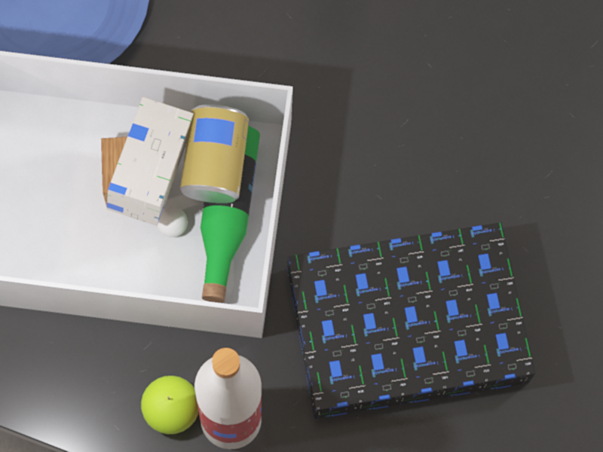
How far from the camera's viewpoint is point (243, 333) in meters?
2.02

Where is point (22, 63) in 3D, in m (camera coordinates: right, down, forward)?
(-0.357, -0.208, 2.039)

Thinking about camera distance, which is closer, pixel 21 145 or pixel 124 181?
pixel 124 181

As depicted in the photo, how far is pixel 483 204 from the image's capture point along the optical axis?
209.9 centimetres

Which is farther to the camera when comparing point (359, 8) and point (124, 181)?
point (359, 8)

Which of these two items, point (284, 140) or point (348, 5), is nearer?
point (284, 140)

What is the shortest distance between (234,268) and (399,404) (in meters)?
0.28

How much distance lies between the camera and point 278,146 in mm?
2115

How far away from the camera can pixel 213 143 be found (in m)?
1.97

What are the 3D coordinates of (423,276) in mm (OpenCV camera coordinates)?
(154, 64, 2008)

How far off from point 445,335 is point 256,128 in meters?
0.39

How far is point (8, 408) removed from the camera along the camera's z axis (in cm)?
199.6

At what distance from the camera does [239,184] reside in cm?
198.7

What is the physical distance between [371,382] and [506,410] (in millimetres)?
184

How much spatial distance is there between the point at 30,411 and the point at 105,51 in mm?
496

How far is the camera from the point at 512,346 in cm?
198.2

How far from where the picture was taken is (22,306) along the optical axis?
2029mm
